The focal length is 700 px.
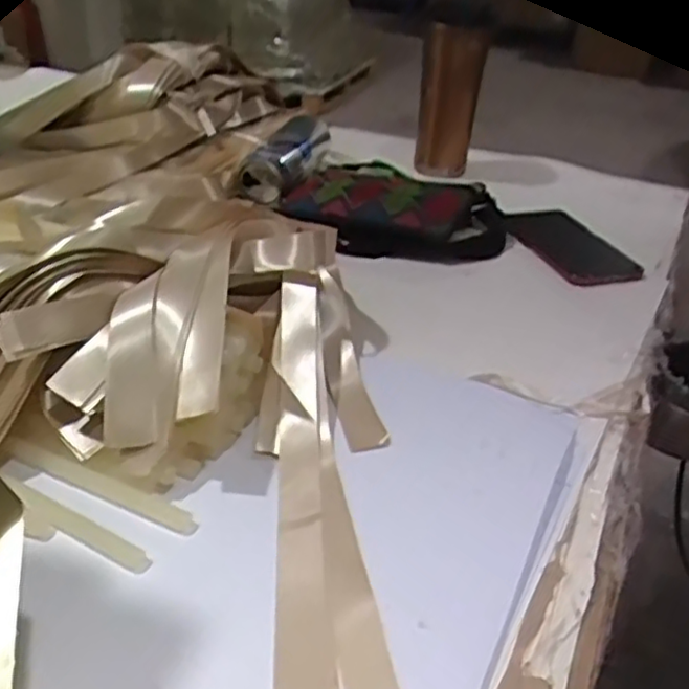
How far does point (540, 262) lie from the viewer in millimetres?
664

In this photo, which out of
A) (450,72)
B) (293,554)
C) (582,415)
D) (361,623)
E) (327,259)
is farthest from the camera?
(450,72)

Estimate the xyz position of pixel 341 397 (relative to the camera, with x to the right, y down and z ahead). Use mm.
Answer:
(-2, 38, 499)

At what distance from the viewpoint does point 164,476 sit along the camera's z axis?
41.9 cm

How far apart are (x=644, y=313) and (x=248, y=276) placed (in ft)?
1.41

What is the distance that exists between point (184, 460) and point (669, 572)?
1092mm

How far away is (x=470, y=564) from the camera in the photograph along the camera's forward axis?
0.37m

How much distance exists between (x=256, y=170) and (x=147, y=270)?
0.33m

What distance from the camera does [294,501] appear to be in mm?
416

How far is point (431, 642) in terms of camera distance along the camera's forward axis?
1.112ft

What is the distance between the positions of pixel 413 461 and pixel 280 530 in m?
0.10

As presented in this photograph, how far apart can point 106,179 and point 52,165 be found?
0.07m

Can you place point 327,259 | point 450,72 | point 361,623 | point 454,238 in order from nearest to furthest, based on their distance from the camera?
point 361,623
point 327,259
point 454,238
point 450,72

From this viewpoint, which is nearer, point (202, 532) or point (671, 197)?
point (202, 532)

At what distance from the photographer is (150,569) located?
1.231ft

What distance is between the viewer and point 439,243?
27.61 inches

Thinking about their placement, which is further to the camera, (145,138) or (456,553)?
(145,138)

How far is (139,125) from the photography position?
0.84m

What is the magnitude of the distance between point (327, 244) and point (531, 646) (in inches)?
12.06

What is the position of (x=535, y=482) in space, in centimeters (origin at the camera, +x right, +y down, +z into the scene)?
(11.4, 8.2, 41.9)

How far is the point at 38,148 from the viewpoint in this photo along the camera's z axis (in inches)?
34.35

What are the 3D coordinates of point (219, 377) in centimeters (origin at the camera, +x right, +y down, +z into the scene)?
(-7.5, 2.0, 41.9)

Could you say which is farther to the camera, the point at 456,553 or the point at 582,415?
the point at 582,415
